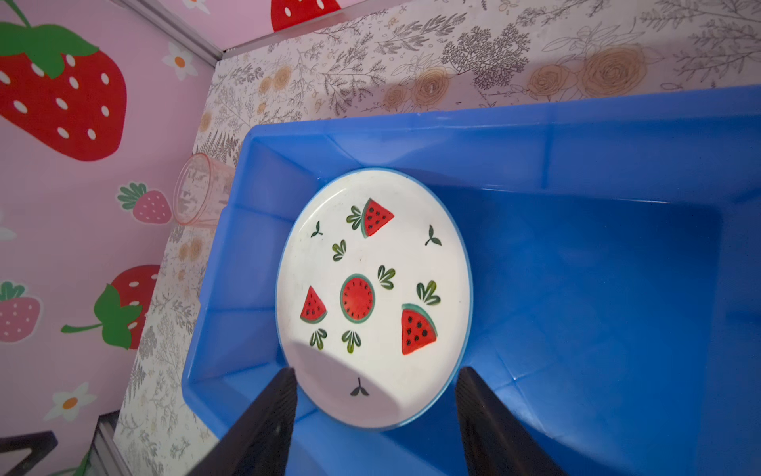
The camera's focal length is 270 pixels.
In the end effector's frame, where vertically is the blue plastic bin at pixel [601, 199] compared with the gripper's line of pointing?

Up 2.3 cm

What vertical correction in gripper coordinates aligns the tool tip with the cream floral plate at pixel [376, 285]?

Down 5.6 cm

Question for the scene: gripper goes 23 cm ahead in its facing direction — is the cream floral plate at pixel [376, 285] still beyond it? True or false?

False

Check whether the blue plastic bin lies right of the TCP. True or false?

True

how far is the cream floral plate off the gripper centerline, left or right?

Right 0.3 cm

